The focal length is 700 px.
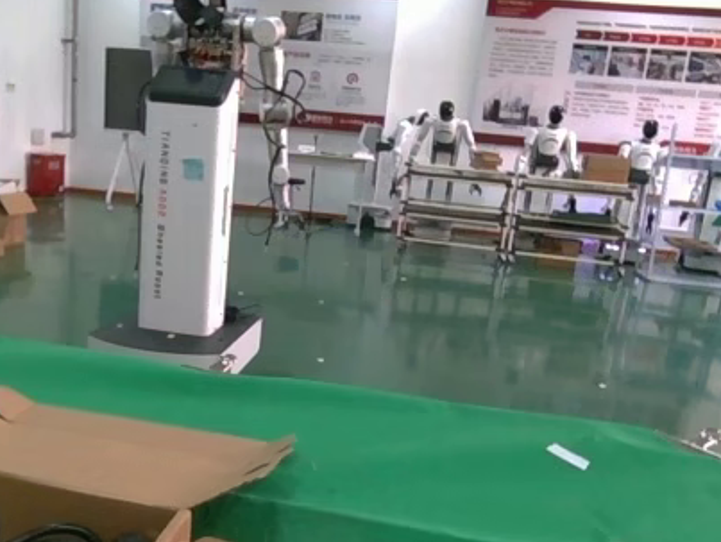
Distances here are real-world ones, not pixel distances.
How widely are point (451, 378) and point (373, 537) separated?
9.192 feet

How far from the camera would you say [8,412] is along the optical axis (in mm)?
627

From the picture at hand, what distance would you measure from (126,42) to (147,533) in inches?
276.35

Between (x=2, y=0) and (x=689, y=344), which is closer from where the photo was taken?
(x=689, y=344)

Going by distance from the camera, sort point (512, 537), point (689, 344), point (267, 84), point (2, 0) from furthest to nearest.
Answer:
point (2, 0) > point (689, 344) > point (267, 84) > point (512, 537)

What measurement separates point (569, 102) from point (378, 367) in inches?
162.61

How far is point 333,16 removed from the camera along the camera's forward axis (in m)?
6.489

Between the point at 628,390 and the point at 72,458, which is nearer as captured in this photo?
the point at 72,458

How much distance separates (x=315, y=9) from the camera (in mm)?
6482

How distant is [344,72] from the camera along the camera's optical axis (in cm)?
657.9

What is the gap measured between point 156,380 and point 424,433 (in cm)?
30.3

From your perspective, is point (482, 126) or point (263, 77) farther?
point (482, 126)

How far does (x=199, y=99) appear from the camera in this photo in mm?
2451

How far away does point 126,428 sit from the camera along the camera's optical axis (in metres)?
0.636

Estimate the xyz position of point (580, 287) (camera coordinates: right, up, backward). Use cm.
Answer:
(162.8, -13.0, -538.6)

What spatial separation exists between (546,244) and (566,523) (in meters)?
5.882

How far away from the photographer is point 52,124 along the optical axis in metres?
6.821

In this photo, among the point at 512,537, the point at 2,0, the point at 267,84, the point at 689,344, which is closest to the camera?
the point at 512,537

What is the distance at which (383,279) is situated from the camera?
4.976 metres

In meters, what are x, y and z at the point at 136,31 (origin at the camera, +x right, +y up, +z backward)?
(-2.125, 2.268, -6.671)

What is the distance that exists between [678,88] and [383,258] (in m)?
3.002

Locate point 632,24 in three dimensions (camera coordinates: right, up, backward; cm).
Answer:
(229.2, 208.2, -633.6)

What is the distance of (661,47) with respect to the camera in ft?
20.806
